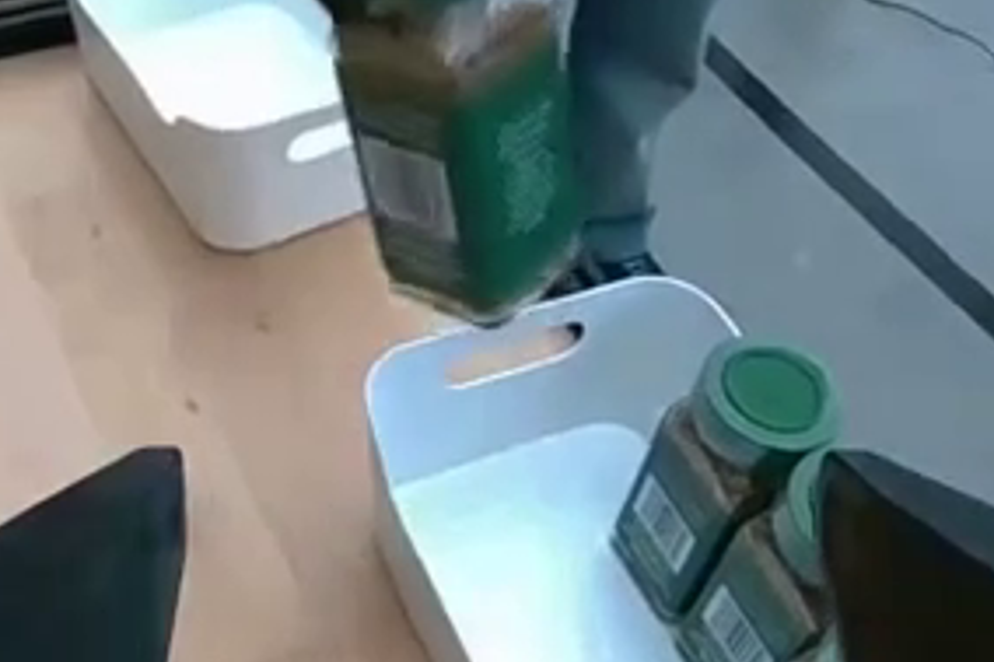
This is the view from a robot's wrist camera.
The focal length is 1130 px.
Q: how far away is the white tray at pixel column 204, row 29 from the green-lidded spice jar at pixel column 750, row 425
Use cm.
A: 40.8
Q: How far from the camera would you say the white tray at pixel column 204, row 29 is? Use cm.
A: 63.3
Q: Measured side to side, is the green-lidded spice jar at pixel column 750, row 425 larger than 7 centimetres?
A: no
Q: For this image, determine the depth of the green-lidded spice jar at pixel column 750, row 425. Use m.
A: 0.340
